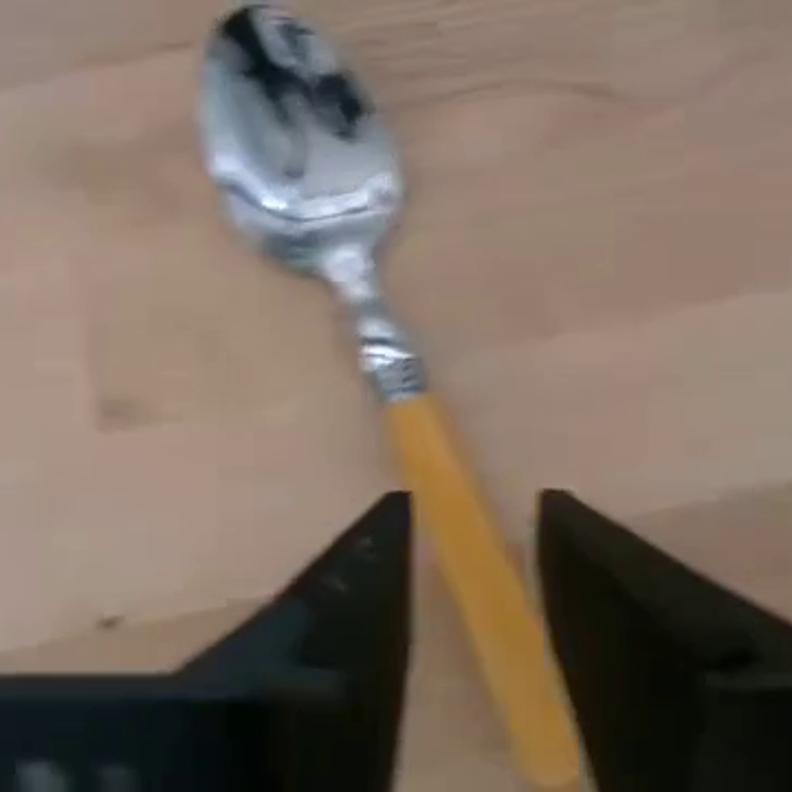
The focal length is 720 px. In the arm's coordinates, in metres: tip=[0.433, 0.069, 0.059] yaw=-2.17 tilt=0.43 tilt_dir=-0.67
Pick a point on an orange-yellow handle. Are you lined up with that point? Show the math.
Orange-yellow handle: pixel (467, 584)
Spot straight below the gripper: (449, 508)
Error right in the picture: about 0.004 m
Error up in the picture: about -0.017 m
Picture right, in the arm's axes = (cos(yaw), sin(yaw)) = (cos(-2.17), sin(-2.17)) = (-0.564, -0.826)
Picture up, in the arm's axes = (-sin(yaw), cos(yaw)) = (0.826, -0.564)
Move = error right * picture right + error up * picture up = 0.004 * (-0.564, -0.826) + (-0.017) * (0.826, -0.564) = (-0.016, 0.006) m
Goal = tip + move = (0.433, 0.069) + (-0.016, 0.006) = (0.417, 0.075) m
Length of the move = sqrt((-0.016)^2 + 0.006^2) = 0.017 m
Lined up (within 0.02 m)? 0.017 < 0.02, so yes
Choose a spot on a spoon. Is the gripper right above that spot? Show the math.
Spoon: pixel (357, 287)
Spot straight below the gripper: (449, 508)
Error right in the picture: about -0.020 m
Error up in the picture: about 0.051 m
Picture right, in the arm's axes = (cos(yaw), sin(yaw)) = (cos(-2.17), sin(-2.17)) = (-0.564, -0.826)
Picture up, in the arm's axes = (-sin(yaw), cos(yaw)) = (0.826, -0.564)
Move = error right * picture right + error up * picture up = -0.020 * (-0.564, -0.826) + 0.051 * (0.826, -0.564) = (0.053, -0.012) m
Goal = tip + move = (0.433, 0.069) + (0.053, -0.012) = (0.486, 0.057) m
Length of the move = sqrt(0.053^2 + (-0.012)^2) = 0.054 m
Lined up (within 0.02 m)? 0.054 >= 0.02, so no
